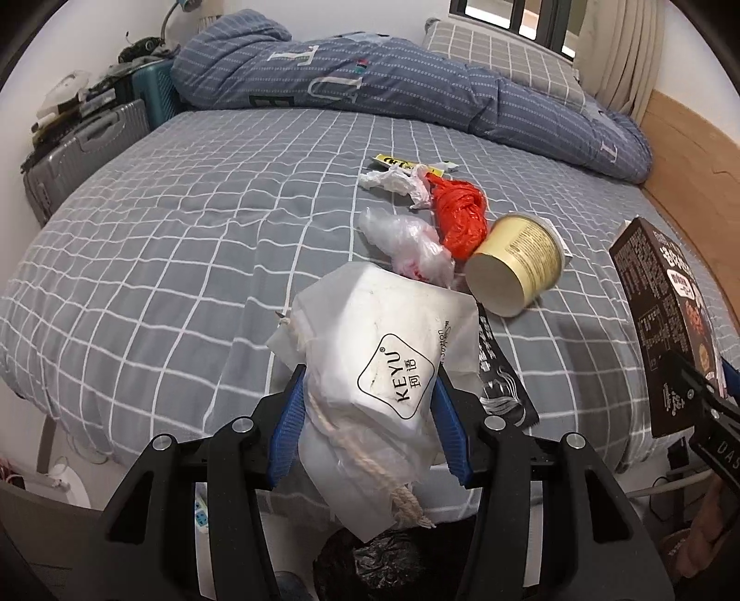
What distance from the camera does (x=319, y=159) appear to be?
0.423 metres

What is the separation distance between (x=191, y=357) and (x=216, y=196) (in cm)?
24.0

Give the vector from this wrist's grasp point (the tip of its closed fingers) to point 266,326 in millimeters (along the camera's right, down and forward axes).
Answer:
(-75, -18, 73)

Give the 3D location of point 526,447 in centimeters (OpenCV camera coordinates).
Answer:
(4.3, 3.9, 6.1)

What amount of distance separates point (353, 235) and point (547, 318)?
0.708ft

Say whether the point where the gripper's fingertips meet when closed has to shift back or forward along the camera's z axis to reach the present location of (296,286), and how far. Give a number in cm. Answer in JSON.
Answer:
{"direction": "forward", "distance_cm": 10.0}

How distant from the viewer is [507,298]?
221 millimetres

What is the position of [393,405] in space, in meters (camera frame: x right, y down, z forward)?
(0.009, 0.033, 0.089)

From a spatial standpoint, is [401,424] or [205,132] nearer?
[401,424]

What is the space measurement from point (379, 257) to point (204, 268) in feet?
0.555

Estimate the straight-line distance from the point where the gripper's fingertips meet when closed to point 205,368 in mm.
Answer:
129

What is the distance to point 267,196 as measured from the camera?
32.6 centimetres

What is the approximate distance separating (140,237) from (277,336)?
0.275 meters

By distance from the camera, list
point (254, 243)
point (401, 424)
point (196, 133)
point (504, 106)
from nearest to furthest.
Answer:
1. point (401, 424)
2. point (254, 243)
3. point (196, 133)
4. point (504, 106)

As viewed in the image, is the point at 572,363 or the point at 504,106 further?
the point at 504,106

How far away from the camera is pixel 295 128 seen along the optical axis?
0.552m

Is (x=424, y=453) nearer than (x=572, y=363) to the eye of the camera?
Yes

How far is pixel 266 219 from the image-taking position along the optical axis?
0.287m

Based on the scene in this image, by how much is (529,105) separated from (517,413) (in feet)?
2.853

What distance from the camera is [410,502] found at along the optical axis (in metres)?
0.091

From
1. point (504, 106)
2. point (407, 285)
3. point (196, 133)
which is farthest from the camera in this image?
point (504, 106)

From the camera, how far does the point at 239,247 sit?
25.9 centimetres

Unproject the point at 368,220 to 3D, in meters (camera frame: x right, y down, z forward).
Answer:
(0.001, -0.079, 0.265)

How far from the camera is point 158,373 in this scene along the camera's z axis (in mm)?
171

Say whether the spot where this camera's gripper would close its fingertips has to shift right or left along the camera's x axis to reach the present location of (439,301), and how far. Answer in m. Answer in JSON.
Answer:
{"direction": "right", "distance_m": 0.030}

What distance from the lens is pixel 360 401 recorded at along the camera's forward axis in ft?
0.286

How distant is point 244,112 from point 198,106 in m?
0.246
